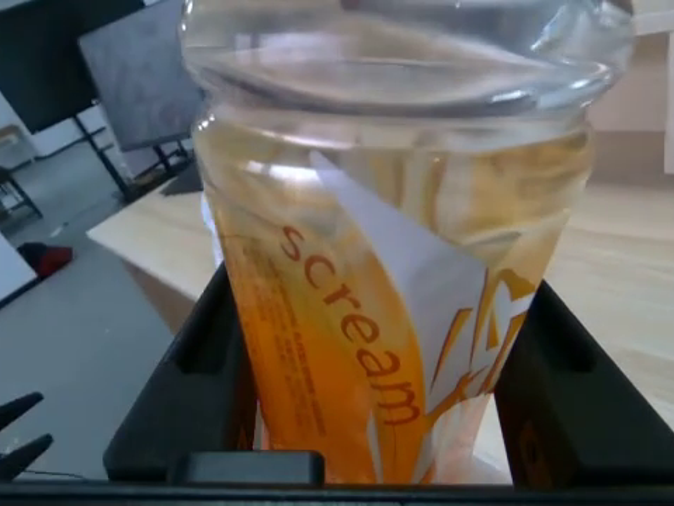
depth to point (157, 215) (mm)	1056
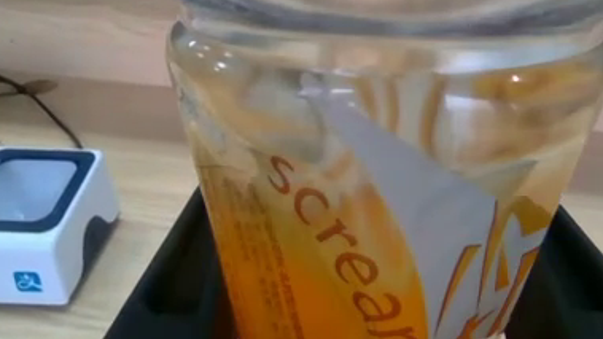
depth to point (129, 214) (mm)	460
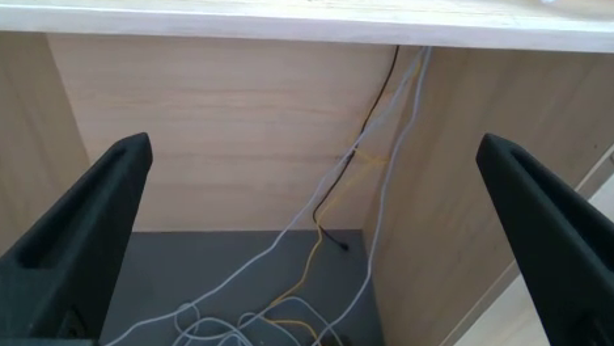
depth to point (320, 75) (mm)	908
